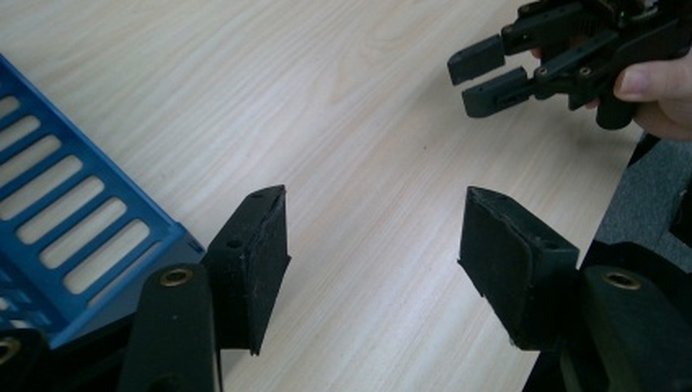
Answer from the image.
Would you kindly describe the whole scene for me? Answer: The photo looks down on a pale wood-grain surface, with two dark gripper jaws reaching in from the bottom. A blue slotted plastic item sits at the left, and at the upper right a hand is holding another black gripper-like device. A bit of grey floor shows at the right.
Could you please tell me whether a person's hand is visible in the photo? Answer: Yes, part of a person's hand can be seen at the right edge.
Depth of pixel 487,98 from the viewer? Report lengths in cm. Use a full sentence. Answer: Pixel 487,98 lies at roughly 23.3 cm from the camera.
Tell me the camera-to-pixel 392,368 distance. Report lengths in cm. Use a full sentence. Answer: In this image, the depth of pixel 392,368 is roughly 23.4 cm.
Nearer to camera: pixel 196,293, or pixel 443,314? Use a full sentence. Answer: Looking at pixel 196,293 and pixel 443,314, what sits nearer the lens is pixel 196,293.
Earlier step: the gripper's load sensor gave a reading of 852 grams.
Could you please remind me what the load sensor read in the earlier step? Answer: The load sensor read 852 grams.
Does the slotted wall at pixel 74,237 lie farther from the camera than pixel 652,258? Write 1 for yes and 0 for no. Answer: 0
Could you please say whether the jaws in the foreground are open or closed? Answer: The jaws in the foreground are open, with a clear gap between them.
